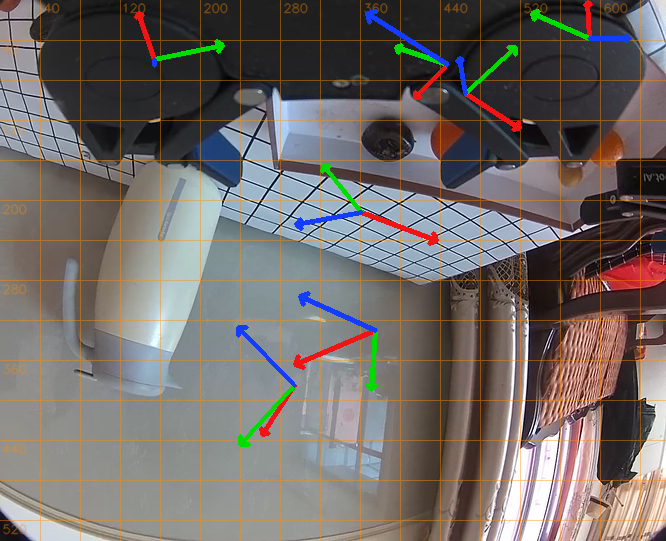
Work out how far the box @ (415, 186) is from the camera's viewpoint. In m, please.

0.276 m

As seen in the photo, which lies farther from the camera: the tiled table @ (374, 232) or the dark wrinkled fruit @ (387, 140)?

the tiled table

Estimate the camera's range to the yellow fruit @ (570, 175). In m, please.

0.236 m

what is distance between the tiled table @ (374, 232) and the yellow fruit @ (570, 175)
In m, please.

0.288 m

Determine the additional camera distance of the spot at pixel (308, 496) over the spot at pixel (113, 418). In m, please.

0.116 m

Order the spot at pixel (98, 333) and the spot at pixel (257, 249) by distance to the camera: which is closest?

the spot at pixel (98, 333)

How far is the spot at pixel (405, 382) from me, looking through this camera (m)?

0.593 m

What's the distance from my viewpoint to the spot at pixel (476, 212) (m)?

0.372 m

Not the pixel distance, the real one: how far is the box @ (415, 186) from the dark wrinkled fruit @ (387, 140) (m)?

0.053 m

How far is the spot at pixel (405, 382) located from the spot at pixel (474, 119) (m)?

0.612 m

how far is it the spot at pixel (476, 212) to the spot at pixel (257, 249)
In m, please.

0.342 m

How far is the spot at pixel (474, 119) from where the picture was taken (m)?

0.062 m

